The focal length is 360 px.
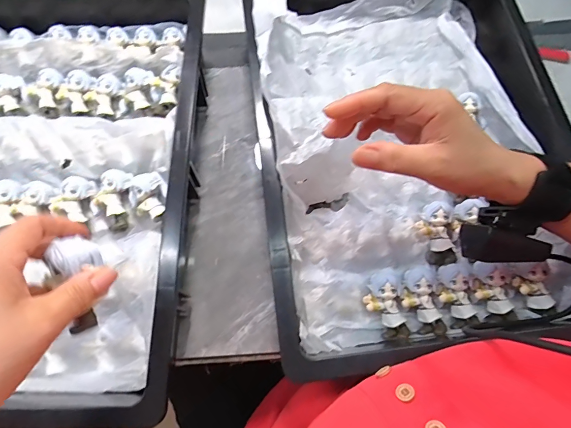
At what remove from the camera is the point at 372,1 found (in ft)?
1.470

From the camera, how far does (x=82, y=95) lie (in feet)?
1.357

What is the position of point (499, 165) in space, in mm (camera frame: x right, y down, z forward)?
(153, -35, 260)

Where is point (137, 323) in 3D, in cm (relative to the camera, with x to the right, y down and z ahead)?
(-13.6, 10.1, 33.7)

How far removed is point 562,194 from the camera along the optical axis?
10.54 inches

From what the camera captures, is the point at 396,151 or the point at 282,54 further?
the point at 282,54

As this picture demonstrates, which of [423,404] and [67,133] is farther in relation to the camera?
[67,133]

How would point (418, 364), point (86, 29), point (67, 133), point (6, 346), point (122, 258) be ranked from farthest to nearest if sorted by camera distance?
point (86, 29) → point (67, 133) → point (122, 258) → point (418, 364) → point (6, 346)

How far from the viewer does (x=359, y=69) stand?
1.472 ft

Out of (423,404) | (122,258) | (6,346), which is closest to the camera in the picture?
(6,346)

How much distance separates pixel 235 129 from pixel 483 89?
29.6 cm

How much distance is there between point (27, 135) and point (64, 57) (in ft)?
0.356

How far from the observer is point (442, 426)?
8.26 inches

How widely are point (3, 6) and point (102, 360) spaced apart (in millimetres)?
424

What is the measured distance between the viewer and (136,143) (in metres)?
0.383

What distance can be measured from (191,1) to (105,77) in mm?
130

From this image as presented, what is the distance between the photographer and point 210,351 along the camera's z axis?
374 millimetres

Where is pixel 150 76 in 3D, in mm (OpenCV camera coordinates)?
(-154, -156, 412)

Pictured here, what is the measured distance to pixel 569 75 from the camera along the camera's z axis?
45.3 cm

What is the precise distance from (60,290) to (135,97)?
272 mm

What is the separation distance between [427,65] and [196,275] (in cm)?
37.3

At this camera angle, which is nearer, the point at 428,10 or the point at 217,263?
the point at 217,263

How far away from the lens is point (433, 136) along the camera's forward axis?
10.19 inches
